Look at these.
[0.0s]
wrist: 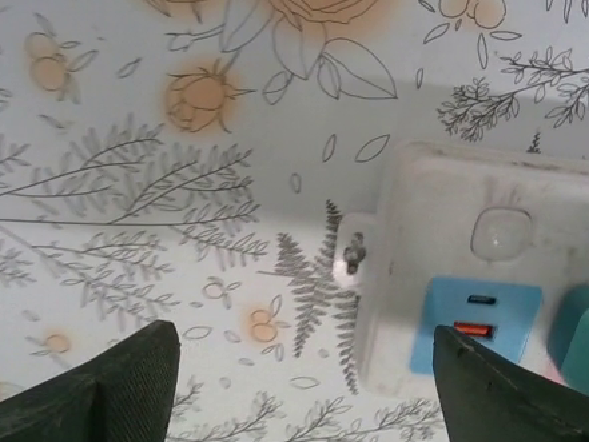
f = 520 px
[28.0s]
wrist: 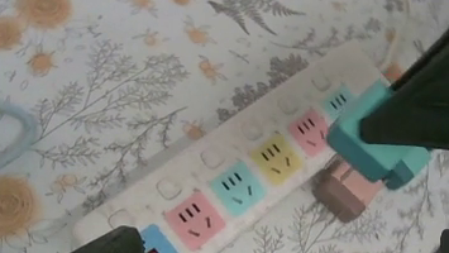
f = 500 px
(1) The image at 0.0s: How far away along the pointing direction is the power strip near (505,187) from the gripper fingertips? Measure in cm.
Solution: 2.4 centimetres
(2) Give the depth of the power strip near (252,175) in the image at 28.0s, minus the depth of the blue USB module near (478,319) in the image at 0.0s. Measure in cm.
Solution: 23.8 centimetres
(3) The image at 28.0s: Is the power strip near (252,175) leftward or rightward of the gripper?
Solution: left
